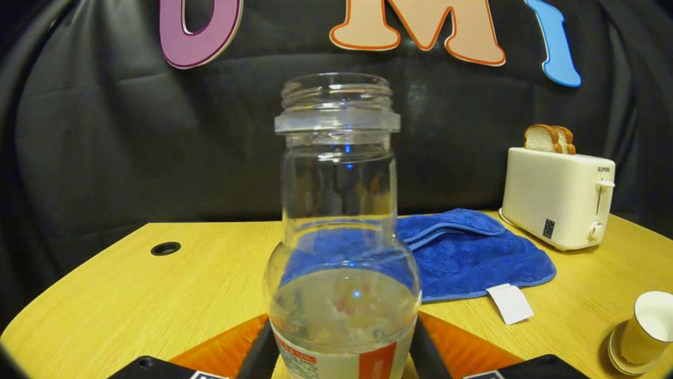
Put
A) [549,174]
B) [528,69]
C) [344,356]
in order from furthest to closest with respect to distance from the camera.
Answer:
[528,69], [549,174], [344,356]

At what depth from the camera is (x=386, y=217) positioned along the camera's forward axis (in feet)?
0.29

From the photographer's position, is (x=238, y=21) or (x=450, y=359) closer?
(x=450, y=359)

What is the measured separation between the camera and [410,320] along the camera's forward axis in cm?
9.0

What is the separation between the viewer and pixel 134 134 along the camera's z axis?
39.1 centimetres

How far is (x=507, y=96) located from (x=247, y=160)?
1.582 feet

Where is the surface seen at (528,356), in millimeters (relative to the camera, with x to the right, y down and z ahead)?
(142, 137, 120)

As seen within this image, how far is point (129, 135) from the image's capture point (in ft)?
1.28

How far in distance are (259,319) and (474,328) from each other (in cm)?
16.9

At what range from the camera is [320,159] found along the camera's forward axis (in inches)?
3.14

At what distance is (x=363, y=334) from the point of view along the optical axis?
0.08 m

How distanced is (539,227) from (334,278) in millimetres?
407

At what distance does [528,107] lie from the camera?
0.40 m

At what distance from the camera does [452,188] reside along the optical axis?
45.1 cm

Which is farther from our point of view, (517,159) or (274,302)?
(517,159)

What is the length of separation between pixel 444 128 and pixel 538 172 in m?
0.18

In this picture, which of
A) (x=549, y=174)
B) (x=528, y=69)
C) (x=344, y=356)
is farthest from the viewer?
(x=528, y=69)

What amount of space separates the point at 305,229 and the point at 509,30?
1.917ft

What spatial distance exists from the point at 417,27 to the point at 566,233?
0.43m

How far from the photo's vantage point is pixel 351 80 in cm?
7.8

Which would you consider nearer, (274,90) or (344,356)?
(344,356)

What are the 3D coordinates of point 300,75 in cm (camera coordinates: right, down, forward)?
(-5.7, -20.2, 38.1)

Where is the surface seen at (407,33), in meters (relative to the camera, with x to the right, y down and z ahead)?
(0.115, -0.298, 0.365)
